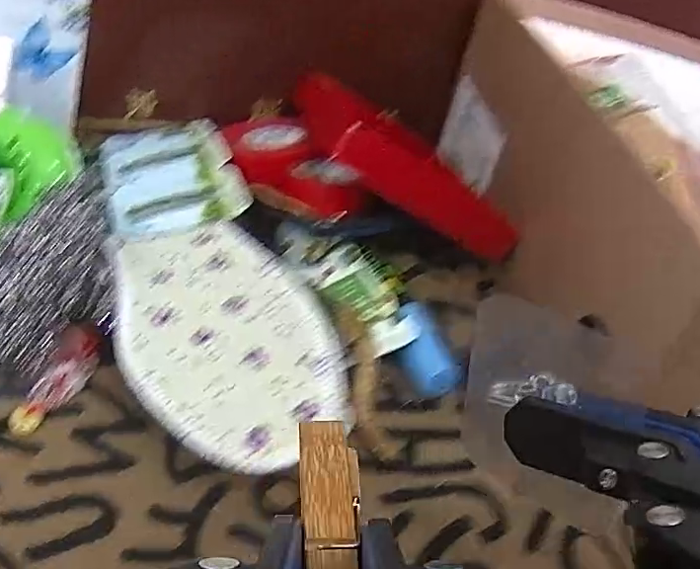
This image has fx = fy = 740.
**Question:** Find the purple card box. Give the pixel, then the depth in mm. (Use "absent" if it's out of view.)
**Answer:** absent

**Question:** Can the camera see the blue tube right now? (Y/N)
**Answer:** Y

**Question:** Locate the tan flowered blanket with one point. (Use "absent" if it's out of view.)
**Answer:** absent

